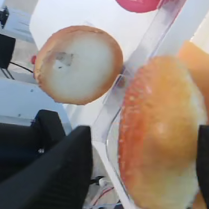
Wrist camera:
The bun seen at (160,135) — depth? 12.3 centimeters.
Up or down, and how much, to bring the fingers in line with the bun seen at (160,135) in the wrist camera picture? 0.3 centimeters up.
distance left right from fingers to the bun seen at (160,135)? 0.7 centimeters right.
